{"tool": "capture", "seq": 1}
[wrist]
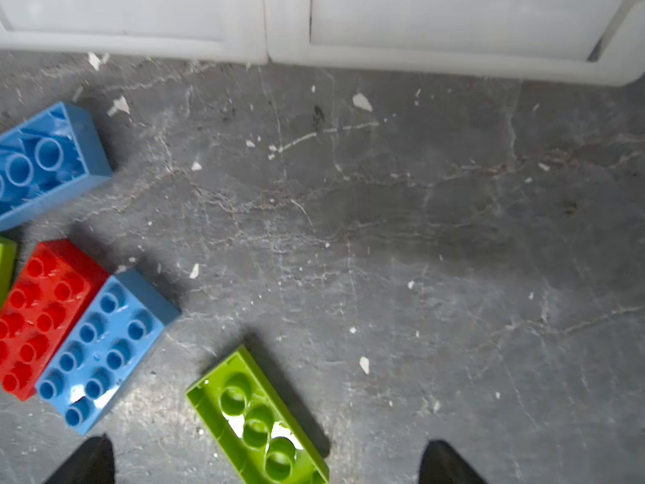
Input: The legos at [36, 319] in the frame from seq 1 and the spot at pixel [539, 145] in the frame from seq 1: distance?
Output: 221 millimetres
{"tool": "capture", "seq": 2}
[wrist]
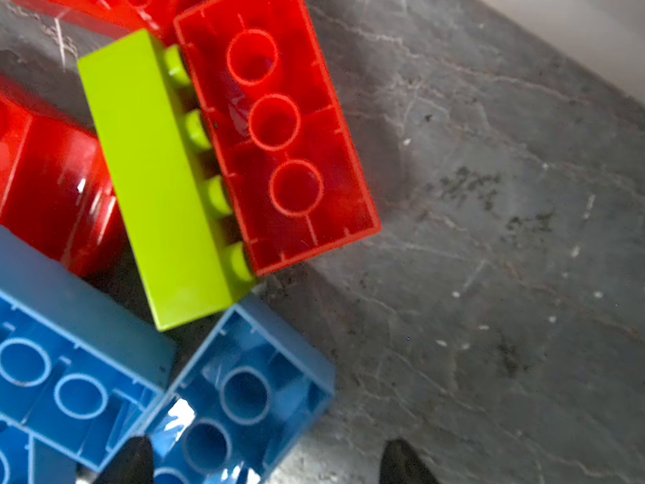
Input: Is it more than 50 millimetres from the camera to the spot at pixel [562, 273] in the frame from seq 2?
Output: yep
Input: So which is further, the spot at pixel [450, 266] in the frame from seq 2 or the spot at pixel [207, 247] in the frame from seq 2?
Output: the spot at pixel [450, 266] in the frame from seq 2
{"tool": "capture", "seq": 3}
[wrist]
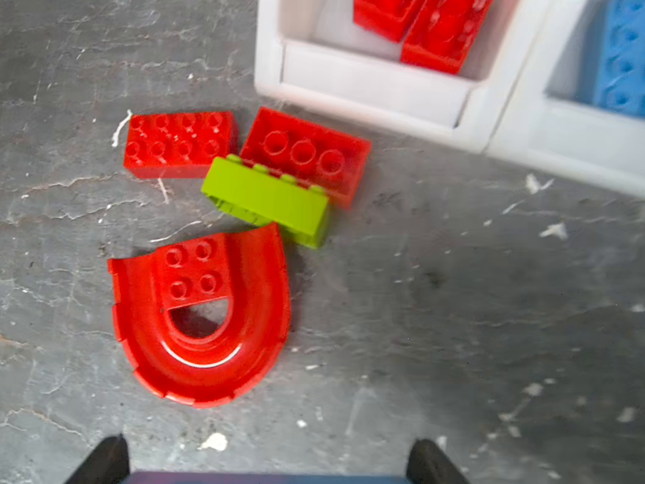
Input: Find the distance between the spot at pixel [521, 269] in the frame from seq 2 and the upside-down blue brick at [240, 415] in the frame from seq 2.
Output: 83 millimetres
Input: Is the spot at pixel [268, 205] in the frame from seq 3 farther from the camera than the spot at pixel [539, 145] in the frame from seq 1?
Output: yep
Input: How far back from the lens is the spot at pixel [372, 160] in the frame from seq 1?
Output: 177 millimetres
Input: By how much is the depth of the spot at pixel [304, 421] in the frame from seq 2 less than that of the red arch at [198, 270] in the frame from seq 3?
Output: 108 millimetres
